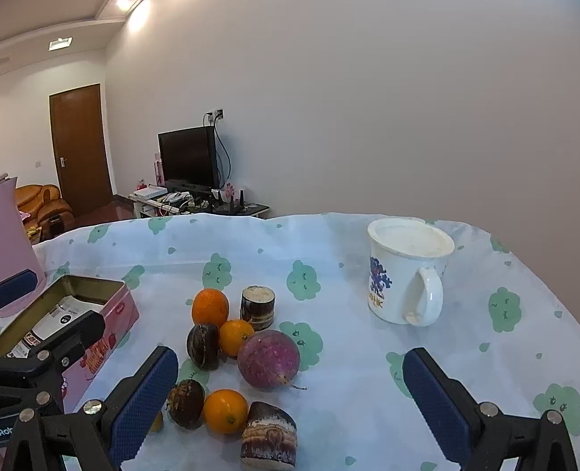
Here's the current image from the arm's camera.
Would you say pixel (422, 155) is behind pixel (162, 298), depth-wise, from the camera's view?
Yes.
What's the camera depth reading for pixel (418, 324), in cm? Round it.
24 centimetres.
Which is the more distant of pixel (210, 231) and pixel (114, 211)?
Pixel (114, 211).
